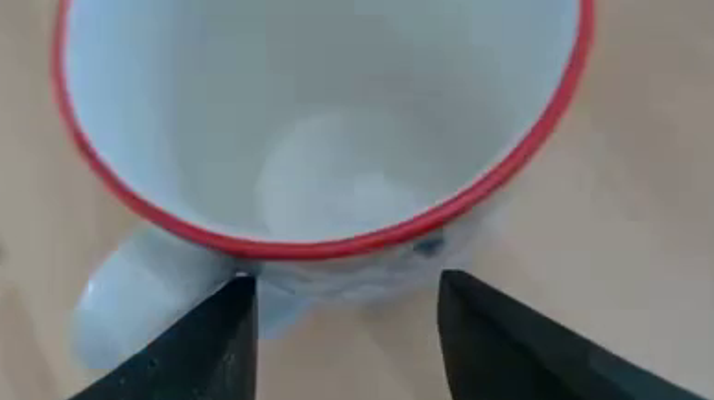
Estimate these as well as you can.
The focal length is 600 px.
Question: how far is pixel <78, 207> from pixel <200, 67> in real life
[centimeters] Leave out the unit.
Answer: 9.9

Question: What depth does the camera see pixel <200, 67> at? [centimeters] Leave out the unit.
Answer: 12.6

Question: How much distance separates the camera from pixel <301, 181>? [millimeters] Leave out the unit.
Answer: 157

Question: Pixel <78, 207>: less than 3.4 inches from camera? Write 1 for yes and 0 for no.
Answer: 0

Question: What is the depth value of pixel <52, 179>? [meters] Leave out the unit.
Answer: 0.201

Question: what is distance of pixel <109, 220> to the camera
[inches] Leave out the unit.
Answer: 7.7

